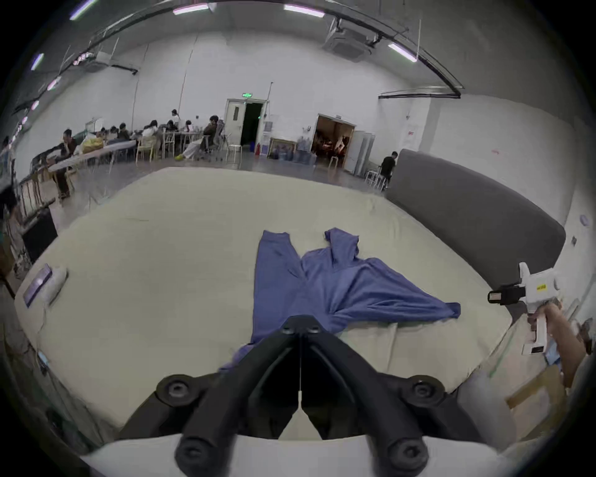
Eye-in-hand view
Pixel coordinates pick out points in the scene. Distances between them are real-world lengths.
how far between pixel [393, 197] and pixel [402, 106]
Reply in plain English.
Answer:
Estimated: 795 centimeters.
What is the direct line distance between pixel [409, 132] and pixel [298, 137]? Reply in plain English.
Answer:
It's about 505 centimeters.
I want to know how far pixel [402, 106] is from the camera. Reply in plain English.
Answer:
It's about 555 centimeters away.
camera distance: pixel [290, 234] less than pixel [393, 197]?
Answer:
yes
